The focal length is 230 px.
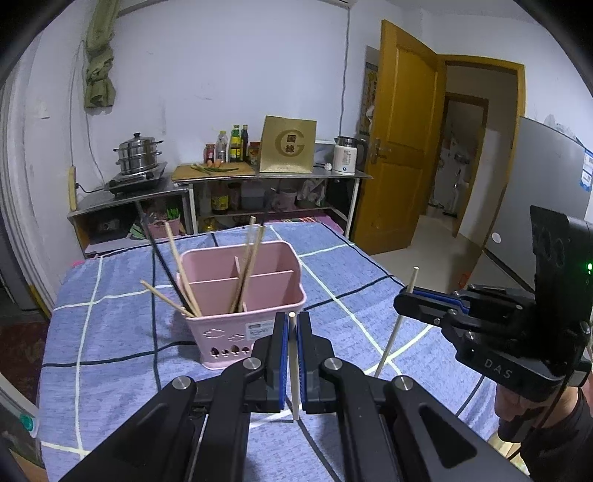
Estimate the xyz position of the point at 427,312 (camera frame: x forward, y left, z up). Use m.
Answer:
(0.138, -0.094, -0.037)

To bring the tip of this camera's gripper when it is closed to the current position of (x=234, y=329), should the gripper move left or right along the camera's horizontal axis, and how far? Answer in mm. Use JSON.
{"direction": "left", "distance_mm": 69}

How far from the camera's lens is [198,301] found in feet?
0.873

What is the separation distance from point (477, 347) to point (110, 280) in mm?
591

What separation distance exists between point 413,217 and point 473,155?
240.6 centimetres

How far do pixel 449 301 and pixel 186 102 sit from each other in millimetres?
1630

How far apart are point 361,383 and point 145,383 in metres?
0.312

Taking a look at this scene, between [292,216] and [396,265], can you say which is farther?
[396,265]

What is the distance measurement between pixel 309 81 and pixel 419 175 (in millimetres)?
1194

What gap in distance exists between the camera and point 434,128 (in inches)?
56.05

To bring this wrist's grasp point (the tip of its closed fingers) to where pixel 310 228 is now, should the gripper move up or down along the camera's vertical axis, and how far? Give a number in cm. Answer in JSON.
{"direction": "up", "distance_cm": 12.5}

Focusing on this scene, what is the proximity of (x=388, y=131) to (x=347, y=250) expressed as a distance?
4.092 feet

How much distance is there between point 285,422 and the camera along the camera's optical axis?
0.229 m

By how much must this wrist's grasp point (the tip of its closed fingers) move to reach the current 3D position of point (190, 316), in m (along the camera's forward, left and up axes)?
(0.101, 0.116, -0.029)

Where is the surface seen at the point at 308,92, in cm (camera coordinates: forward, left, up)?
(132.0, -10.4, 121.0)

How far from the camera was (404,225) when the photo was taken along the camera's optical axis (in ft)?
6.312

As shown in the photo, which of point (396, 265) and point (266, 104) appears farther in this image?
point (396, 265)

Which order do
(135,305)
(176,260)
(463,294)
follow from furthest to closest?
(135,305) → (176,260) → (463,294)

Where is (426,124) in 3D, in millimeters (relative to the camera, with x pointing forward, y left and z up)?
(1378, -1082, 1097)

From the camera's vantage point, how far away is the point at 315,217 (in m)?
1.682

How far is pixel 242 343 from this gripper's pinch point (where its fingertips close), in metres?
0.171

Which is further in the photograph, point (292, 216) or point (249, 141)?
point (292, 216)

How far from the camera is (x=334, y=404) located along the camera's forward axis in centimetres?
6.5

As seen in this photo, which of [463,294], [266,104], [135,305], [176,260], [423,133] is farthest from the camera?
[423,133]

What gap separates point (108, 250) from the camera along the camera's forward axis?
3.176 ft

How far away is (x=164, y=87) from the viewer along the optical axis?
96.4 centimetres

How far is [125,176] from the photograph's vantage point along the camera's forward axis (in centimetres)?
89.8
